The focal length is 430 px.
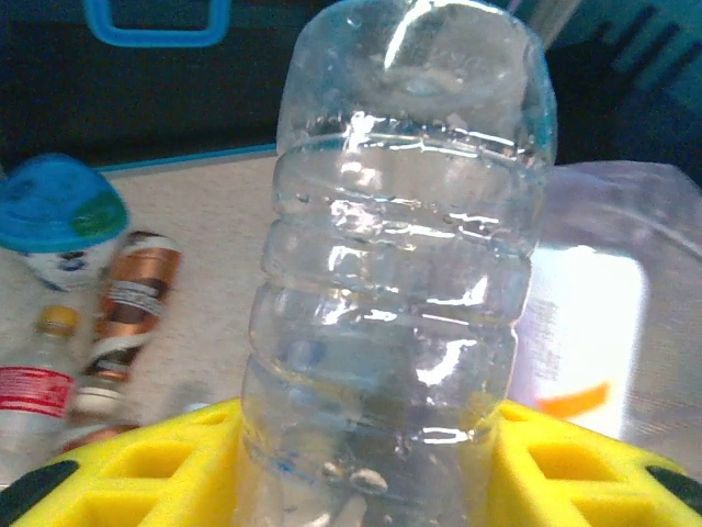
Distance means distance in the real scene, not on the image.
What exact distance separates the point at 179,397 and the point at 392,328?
1.248ft

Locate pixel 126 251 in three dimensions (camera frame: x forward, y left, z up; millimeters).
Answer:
(389, 206, 10)

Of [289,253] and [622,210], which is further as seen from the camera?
[622,210]

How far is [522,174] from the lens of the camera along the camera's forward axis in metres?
0.066

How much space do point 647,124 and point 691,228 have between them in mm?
472

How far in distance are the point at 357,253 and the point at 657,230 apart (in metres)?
0.291

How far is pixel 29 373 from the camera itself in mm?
309

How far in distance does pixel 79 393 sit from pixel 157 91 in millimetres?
331

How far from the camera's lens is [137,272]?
0.380 m

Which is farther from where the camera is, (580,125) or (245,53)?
(580,125)

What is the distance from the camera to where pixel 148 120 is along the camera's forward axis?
0.504 metres

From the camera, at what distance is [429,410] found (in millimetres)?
62

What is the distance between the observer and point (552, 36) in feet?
2.325

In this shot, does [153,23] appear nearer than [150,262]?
No

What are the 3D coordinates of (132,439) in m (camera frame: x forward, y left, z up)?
(0.070, 0.036, -0.029)

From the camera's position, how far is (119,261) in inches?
15.17

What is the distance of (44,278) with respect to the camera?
0.382 m

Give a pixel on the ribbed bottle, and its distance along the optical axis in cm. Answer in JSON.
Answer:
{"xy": [400, 275], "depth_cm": 6.3}

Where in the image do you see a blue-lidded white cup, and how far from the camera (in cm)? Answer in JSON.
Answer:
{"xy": [60, 214], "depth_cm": 34.4}
